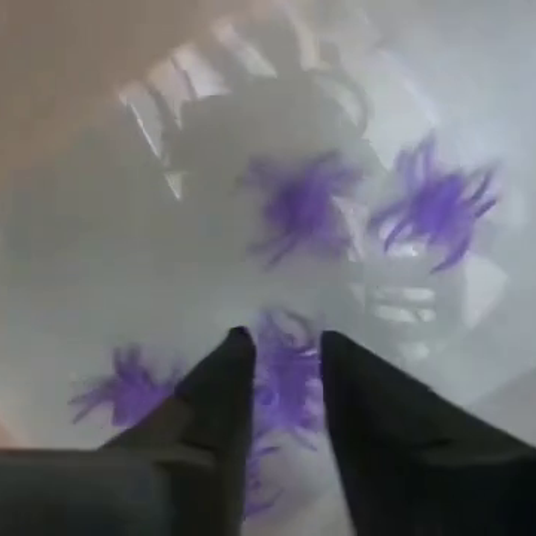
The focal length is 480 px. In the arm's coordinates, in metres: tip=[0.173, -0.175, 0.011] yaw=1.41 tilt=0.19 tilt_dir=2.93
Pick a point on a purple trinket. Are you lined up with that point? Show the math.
Purple trinket: at (286, 340)
Going straight down, the gripper lands at: (283, 323)
Error right in the picture ≈ 0.001 m
Error up in the picture ≈ -0.005 m
Picture right, in the arm's axes = (cos(yaw), sin(yaw)) = (cos(1.41), sin(1.41)) = (0.160, 0.987)
Picture up, in the arm's axes = (-sin(yaw), cos(yaw)) = (-0.987, 0.160)
Move = error right × picture right + error up × picture up = 0.001 × (0.160, 0.987) + (-0.005) × (-0.987, 0.160) = (0.005, 0.000) m
New position = tip + move = (0.173, -0.175) + (0.005, 0.000) = (0.178, -0.175) m
Length of the move = √(0.005² + 0.000²) = 0.005 m
Lined up (within 0.02 m)? 0.005 < 0.02, so yes
